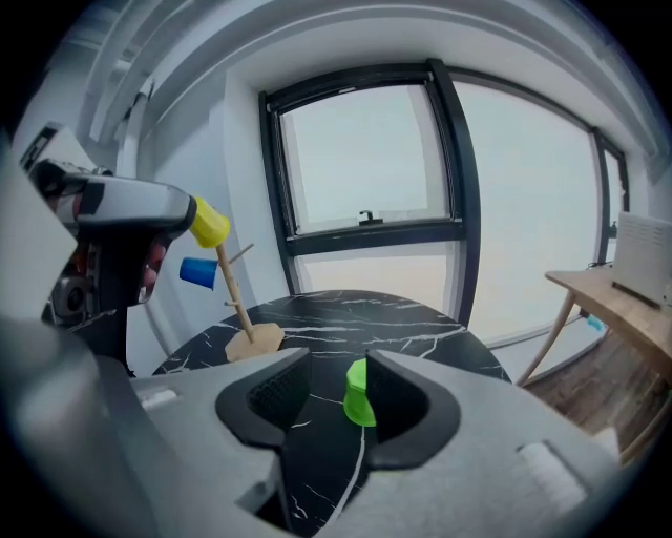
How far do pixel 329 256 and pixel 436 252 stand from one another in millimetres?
555

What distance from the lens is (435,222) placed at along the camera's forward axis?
644 mm

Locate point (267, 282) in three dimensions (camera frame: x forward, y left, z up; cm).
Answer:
(66.7, 31.3, -5.7)

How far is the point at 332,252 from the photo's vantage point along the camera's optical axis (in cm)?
83.1

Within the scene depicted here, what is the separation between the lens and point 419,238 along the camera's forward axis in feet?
2.223

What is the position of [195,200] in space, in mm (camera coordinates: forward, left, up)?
(188, 224, 109)

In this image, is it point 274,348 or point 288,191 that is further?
point 288,191

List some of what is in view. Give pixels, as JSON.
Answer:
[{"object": "green cup", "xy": [359, 393]}]

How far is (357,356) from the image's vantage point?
11.53 inches

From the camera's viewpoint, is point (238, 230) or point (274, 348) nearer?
point (274, 348)

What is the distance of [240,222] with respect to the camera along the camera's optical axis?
0.533 meters

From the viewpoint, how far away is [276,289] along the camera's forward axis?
0.734 meters

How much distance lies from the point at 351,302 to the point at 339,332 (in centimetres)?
15.3

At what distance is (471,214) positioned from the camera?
1.817ft

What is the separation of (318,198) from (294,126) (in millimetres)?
439

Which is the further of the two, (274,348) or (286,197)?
(286,197)

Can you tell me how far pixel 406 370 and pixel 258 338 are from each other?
40.2 centimetres

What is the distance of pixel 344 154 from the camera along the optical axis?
68.9 cm
